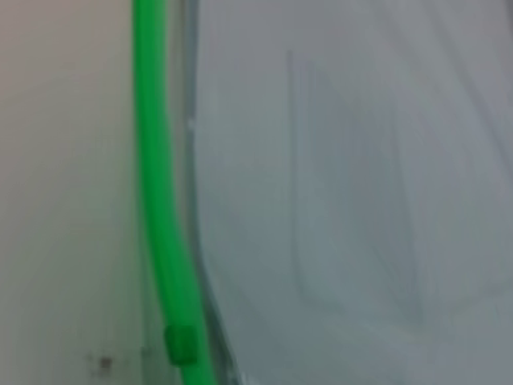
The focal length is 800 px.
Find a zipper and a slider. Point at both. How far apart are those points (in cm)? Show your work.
Zipper: at (161, 238), depth ≈ 22.6 cm
Slider: at (181, 343), depth ≈ 22.0 cm
Difference in the image plane ≈ 3.0 cm
Depth difference = 22.6 - 22.0 = 0.6 cm
Distance = √(difference in the image plane² + depth difference²) = √(3.0² + 0.6²) = 3.1 cm
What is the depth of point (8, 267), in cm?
19.5
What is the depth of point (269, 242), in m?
0.251
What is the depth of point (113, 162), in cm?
22.3
